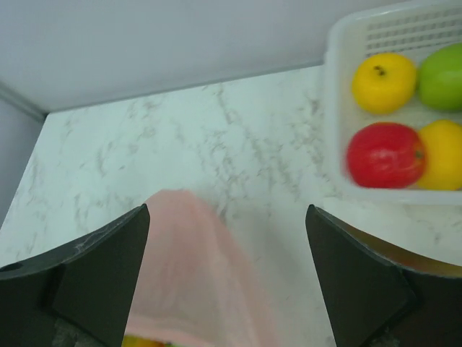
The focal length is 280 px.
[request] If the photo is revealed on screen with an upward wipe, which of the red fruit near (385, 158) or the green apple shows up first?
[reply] The red fruit.
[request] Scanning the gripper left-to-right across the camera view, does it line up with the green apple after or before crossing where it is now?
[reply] After.
